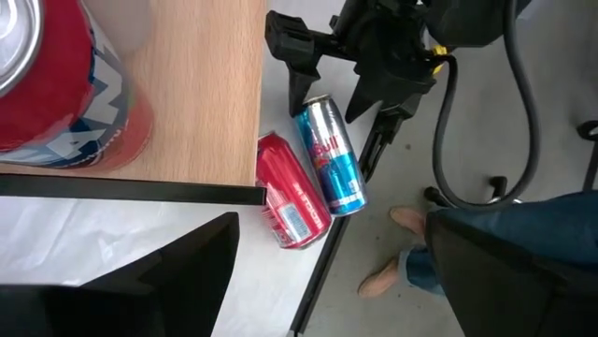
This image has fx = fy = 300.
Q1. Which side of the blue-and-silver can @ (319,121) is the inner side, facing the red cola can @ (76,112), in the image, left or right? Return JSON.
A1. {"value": "left"}

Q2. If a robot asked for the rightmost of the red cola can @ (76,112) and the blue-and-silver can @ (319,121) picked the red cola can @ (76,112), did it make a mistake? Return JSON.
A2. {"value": "yes"}

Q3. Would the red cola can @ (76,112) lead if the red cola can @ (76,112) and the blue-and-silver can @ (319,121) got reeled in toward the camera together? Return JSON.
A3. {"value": "yes"}

